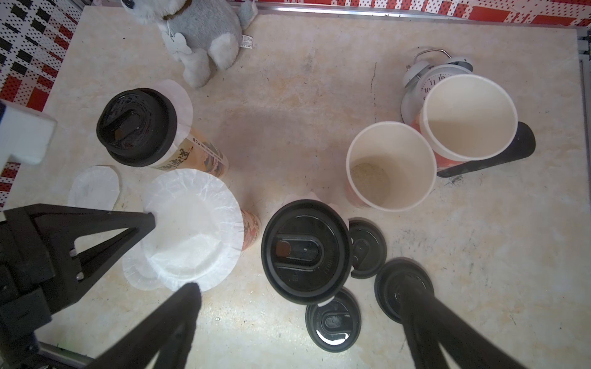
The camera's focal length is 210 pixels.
1. Which way, right or left in the camera's view, would the cup move if kicked on the side turned away from the black lid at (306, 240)? Return JSON.
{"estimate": "left"}
2. With columns numbered from the left edge, is the column shift that would bring the cup to the centre positive or negative? Return JSON.
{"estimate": "negative"}
3. When a scanner sweeps this picture from top to bottom, does it reach the cup earlier than the black lid? Return JSON.
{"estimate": "yes"}
